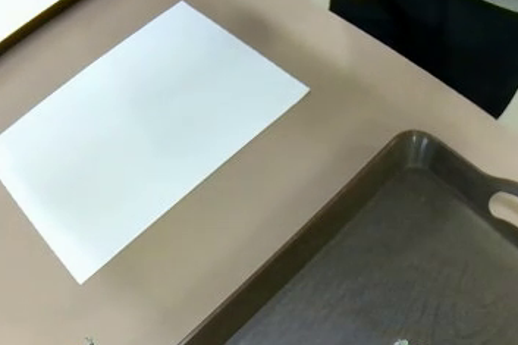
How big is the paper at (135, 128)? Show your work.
Real size ≈ 26.3 cm
Edge pixels: (30, 218), (239, 41)
Size in the image = √((239 − 30)² + (218 − 41)²) = 274 px
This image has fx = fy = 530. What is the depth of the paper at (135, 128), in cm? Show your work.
Depth = focal length × real size ÷ size in the image = 530 × 26.3 ÷ 274 = 50.9 cm
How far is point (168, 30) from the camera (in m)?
0.54
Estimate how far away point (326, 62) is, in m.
0.49
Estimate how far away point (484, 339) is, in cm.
37.5
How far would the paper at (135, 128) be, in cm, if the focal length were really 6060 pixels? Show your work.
Depth = focal length × real size ÷ size in the image = 6060 × 26.3 ÷ 274 = 581.7 cm
